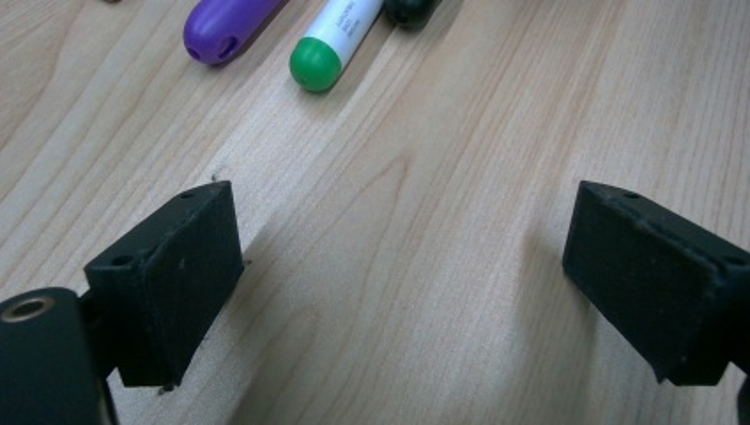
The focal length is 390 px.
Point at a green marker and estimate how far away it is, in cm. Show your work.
Position in the image: (326, 46)
Opposite edges: (314, 25), (352, 50)
Span in pixels = sqrt((352 - 314)^2 + (50 - 25)^2) = 45 px
Real span ≈ 1.3 cm
Distance = focal length * real span / span in pixels = 390 * 1.3 / 45 = 11.3 cm
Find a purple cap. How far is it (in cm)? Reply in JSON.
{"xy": [221, 22], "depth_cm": 11.4}
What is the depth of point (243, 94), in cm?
12.0
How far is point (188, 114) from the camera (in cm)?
11.7
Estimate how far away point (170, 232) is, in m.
0.061
